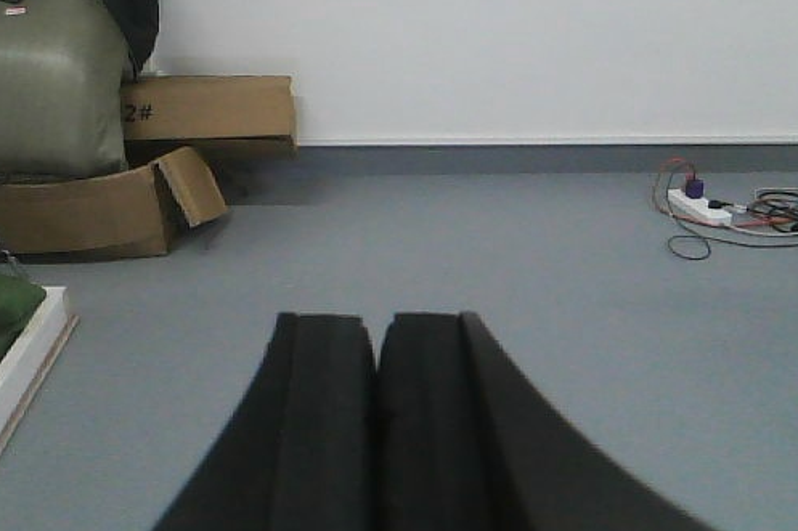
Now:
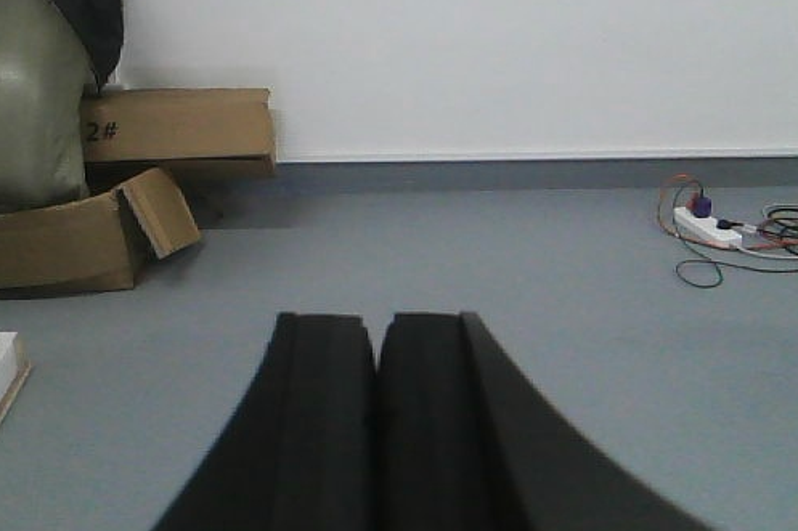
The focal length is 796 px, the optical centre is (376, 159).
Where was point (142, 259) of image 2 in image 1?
[174, 228]
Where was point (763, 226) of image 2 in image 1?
[752, 207]
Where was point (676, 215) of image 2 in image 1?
[670, 196]
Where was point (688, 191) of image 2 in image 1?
[681, 174]
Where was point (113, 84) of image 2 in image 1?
[148, 71]
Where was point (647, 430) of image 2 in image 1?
[631, 378]
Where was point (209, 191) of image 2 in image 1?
[235, 170]
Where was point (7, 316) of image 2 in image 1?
[54, 276]
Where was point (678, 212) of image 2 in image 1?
[672, 193]
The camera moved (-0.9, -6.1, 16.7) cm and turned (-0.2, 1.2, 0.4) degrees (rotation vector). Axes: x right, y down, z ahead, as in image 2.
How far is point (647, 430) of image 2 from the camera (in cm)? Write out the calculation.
Match in image 1: (631, 378)
Lens distortion: small
Without the rotation = (631, 378) rotated by (0.2, -1.2, -0.4) degrees = (614, 372)
Shift in y = 372 − 430 = -58 px
Pixels from centre = 372 − 159 = 213 px
Depth = (focal length × move down − pixels from centre × move ahead) ÷ shift = (796 × (-6.1) − 213 × 16.7) ÷ (-58) = (-4855.6 − 3557.1) ÷ (-58) = -8412.7 ÷ (-58) = 145.0 cm
